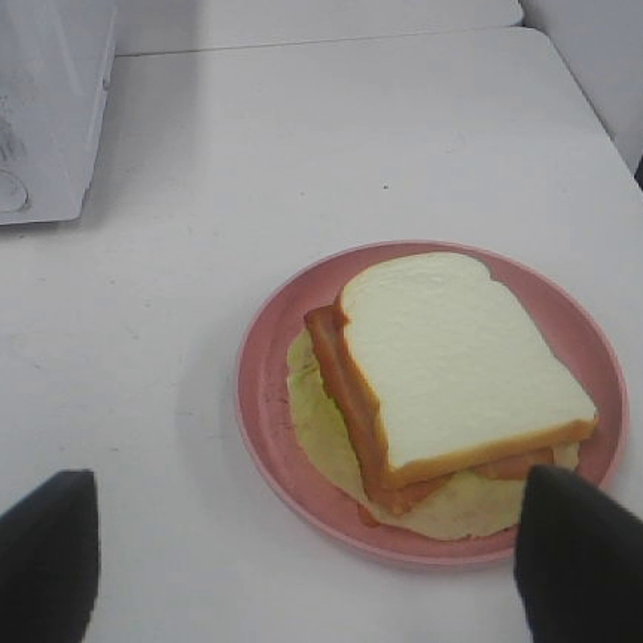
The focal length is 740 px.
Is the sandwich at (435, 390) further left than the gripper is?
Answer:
No
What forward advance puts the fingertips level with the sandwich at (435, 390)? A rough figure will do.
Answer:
Roughly 9 inches
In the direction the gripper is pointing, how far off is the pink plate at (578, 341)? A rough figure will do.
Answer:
Roughly 11 inches
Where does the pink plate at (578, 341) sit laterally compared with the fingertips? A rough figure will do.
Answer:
Right: 6 inches
